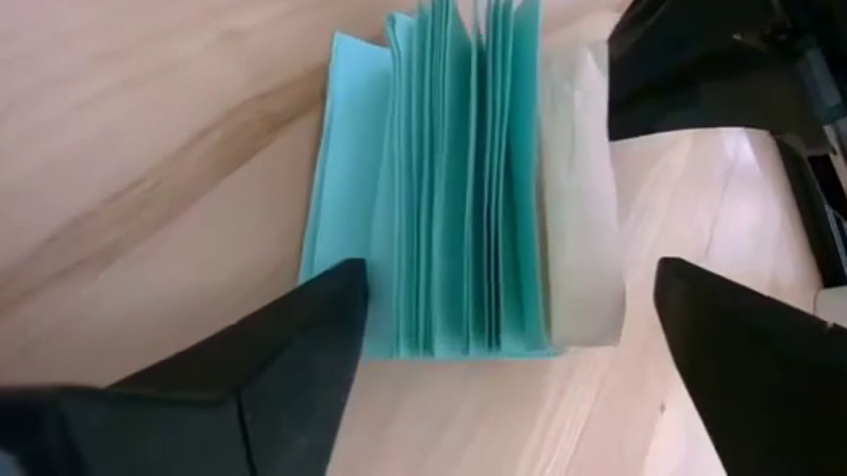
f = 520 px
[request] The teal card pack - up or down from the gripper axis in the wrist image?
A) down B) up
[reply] B
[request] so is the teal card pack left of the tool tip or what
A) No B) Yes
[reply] B
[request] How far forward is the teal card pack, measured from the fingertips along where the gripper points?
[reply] 0.3 in
